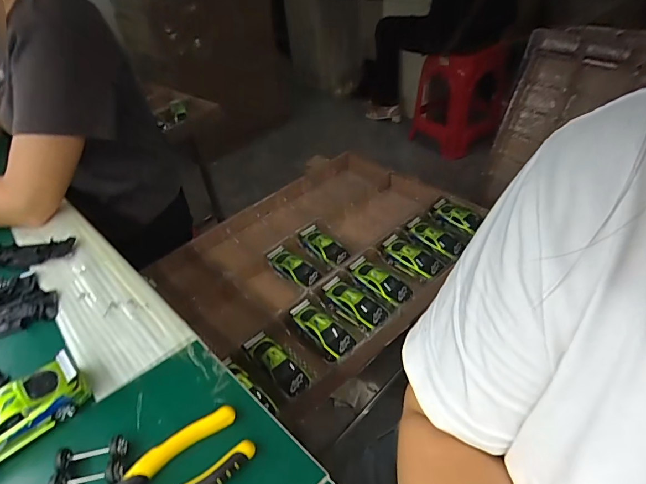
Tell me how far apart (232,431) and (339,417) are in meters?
0.643

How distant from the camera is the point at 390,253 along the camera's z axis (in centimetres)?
80.8

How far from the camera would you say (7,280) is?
0.500 metres

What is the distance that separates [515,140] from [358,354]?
109.7 cm

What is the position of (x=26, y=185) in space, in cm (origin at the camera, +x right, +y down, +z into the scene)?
(-42.3, -7.9, 57.7)

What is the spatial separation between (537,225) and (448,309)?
109mm

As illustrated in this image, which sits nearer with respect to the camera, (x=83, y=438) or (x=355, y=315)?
(x=83, y=438)

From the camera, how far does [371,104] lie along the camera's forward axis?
2407 millimetres

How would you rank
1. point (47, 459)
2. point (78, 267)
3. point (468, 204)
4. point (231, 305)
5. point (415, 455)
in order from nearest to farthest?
point (415, 455) → point (47, 459) → point (78, 267) → point (231, 305) → point (468, 204)

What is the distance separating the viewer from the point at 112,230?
84.1cm

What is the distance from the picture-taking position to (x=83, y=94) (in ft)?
2.070

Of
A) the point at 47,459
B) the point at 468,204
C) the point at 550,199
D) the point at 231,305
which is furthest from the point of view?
the point at 468,204

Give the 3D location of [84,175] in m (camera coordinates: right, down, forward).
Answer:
(-0.443, -0.121, 0.756)

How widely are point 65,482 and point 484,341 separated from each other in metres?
0.342

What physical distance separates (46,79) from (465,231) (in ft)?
2.489

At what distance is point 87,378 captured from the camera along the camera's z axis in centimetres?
39.5

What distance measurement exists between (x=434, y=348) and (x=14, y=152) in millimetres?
610

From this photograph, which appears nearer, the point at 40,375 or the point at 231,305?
the point at 40,375

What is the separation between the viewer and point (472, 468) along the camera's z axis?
276mm

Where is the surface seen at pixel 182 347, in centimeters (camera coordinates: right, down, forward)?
(-14.8, 11.3, 41.9)

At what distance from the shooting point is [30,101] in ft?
1.966

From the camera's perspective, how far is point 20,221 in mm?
591

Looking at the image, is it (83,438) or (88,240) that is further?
(88,240)
